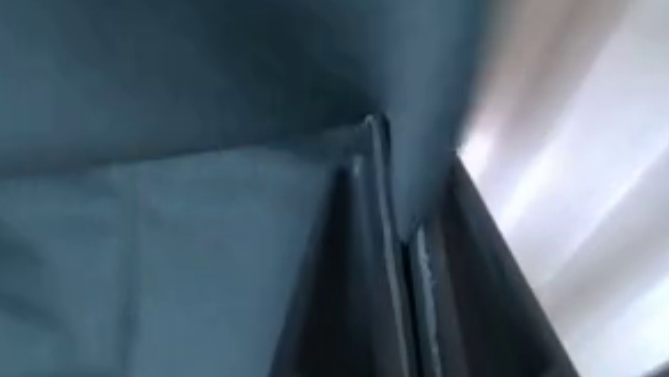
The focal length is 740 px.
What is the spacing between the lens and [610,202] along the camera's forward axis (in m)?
0.92

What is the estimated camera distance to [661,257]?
35.09 inches

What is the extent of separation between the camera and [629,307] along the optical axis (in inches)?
38.57

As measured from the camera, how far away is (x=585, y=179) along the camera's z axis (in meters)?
0.93

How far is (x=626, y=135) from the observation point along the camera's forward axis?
0.83m

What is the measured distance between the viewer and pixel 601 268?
100.1 centimetres

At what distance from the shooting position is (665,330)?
0.95 meters
